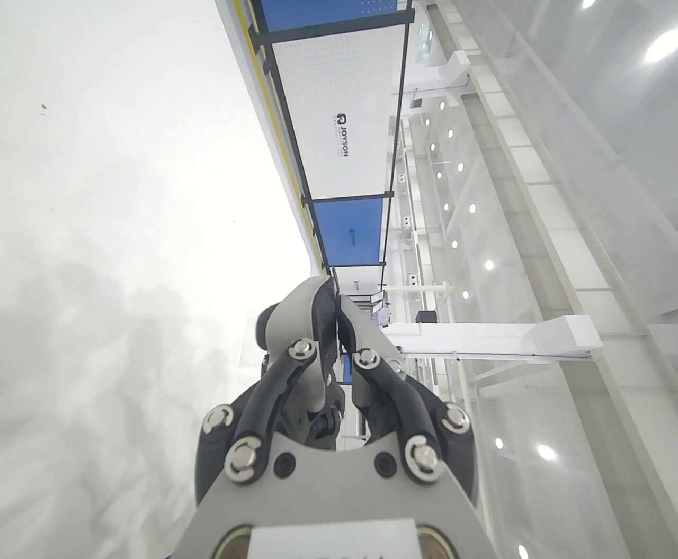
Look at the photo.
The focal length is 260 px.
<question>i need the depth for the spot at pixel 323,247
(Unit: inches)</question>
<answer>The camera is 122.7 in from the spot at pixel 323,247.</answer>
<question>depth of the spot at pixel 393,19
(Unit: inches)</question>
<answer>Maybe 52.7 in.</answer>
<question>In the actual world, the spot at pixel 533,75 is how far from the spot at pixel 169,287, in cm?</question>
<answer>I'd say 491.8 cm.</answer>
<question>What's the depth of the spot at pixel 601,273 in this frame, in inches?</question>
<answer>Estimated at 89.5 in.</answer>
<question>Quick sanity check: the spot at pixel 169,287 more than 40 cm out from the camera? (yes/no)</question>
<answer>no</answer>
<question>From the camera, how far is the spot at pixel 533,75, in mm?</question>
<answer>About 3048 mm from the camera.</answer>
